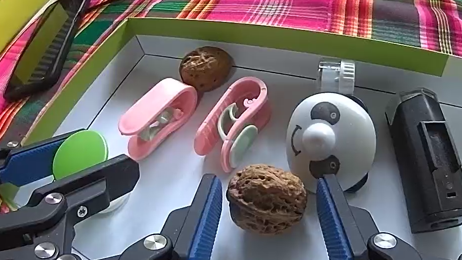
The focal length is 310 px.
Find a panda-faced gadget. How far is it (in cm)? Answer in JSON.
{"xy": [330, 133], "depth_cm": 12.4}
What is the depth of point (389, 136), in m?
0.145
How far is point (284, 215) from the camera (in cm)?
11.0
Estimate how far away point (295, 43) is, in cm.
16.1
